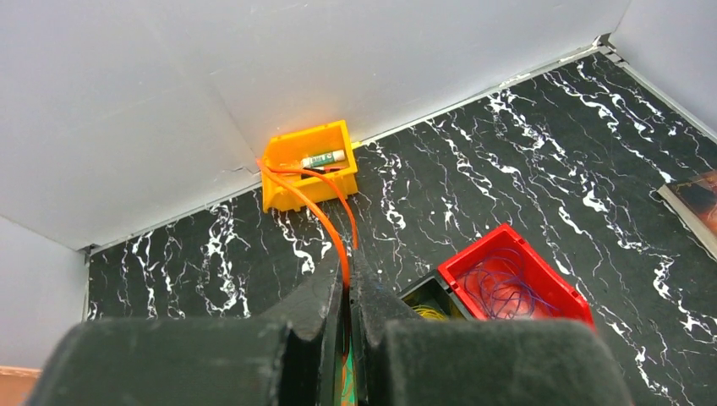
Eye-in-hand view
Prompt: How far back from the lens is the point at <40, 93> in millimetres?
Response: About 474 mm.

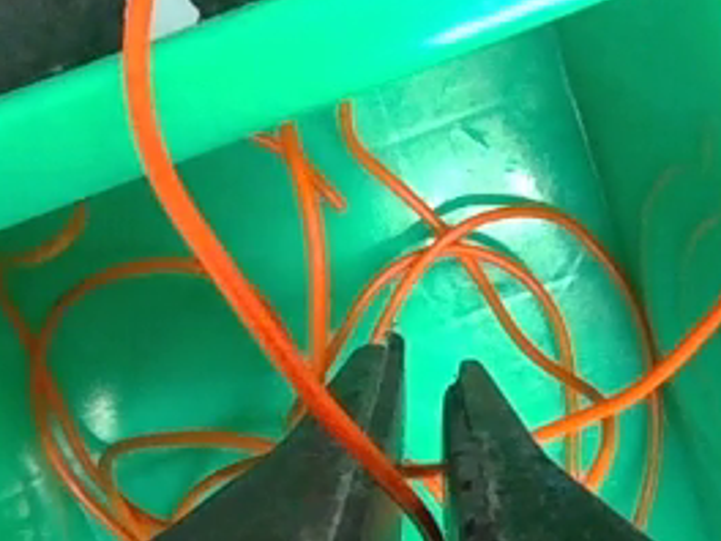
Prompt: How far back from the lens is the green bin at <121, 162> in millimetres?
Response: About 102 mm.

